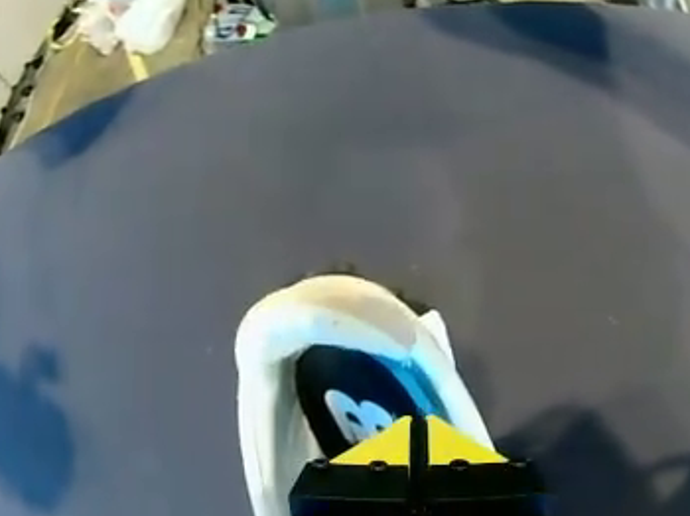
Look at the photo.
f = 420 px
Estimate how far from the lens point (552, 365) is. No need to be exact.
Roughly 200 mm.
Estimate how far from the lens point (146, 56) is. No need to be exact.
Roughly 1557 mm.
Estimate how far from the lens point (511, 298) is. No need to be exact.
Roughly 216 mm.
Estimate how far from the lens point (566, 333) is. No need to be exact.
Roughly 204 mm.
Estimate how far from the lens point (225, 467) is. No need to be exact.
Roughly 214 mm.
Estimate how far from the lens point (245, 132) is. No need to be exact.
Roughly 289 mm.
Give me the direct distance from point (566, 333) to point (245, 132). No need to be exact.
Looks like 251 mm.
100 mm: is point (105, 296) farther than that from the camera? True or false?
True
